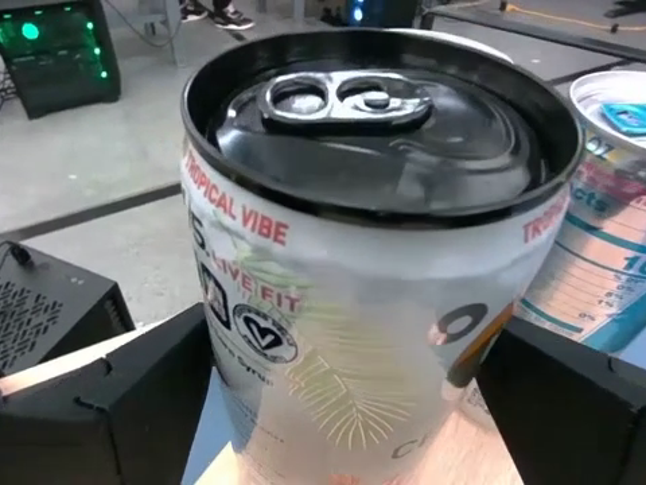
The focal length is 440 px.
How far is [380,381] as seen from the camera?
72mm

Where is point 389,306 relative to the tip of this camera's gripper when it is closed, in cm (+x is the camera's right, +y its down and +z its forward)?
(0.5, -1.1, -4.9)

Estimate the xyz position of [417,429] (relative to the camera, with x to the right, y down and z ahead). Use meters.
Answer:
(0.018, 0.036, 0.085)

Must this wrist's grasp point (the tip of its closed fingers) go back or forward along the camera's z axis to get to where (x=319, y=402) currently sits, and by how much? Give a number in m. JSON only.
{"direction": "back", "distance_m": 0.033}

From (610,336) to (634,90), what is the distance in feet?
0.250

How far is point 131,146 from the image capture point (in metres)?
2.040

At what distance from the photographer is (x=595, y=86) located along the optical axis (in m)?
0.133

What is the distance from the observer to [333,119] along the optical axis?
7.1 cm

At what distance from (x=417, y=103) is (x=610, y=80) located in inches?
3.84

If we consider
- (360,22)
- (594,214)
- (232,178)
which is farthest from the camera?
(360,22)

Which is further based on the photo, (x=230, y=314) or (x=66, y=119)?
(x=66, y=119)

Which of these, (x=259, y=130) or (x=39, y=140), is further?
(x=39, y=140)

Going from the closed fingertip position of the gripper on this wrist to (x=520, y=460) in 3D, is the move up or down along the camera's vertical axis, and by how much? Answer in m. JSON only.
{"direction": "down", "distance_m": 0.022}

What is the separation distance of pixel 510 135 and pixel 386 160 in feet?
0.078

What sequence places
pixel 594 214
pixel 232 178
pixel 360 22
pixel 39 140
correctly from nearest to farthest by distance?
pixel 232 178, pixel 594 214, pixel 39 140, pixel 360 22

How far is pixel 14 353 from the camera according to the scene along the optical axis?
539 mm

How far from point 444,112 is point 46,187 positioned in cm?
206.9

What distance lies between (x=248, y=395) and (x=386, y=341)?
0.112 feet

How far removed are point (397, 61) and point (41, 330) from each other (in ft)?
2.109

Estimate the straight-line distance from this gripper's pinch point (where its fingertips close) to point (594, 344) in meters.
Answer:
0.095

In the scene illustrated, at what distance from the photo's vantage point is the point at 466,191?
0.064 m

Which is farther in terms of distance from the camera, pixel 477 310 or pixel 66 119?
pixel 66 119

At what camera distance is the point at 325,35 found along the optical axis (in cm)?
9.1

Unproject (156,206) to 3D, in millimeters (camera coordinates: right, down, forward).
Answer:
(-668, -143, 1714)

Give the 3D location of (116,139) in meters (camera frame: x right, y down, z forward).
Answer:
(-1.013, -0.505, 2.079)

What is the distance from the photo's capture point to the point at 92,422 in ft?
0.177

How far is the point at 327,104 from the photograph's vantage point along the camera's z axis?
0.246 ft
